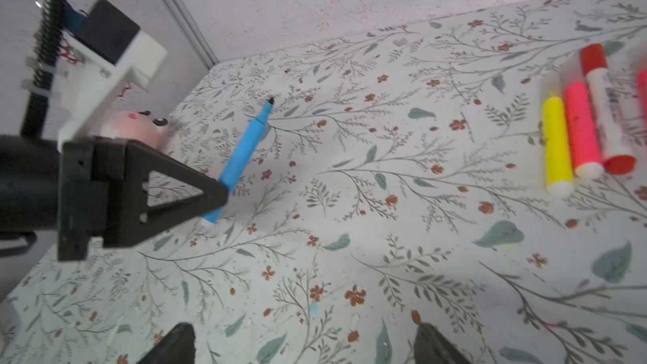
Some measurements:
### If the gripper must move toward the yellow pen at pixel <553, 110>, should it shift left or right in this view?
right

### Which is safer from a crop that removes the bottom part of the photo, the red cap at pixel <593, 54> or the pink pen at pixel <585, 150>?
the red cap

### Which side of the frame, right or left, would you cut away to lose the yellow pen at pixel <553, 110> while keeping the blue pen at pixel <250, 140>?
right

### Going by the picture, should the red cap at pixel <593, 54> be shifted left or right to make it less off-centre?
left

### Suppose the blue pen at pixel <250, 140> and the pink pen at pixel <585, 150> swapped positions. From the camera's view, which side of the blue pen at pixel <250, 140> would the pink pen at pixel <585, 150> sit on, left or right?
left

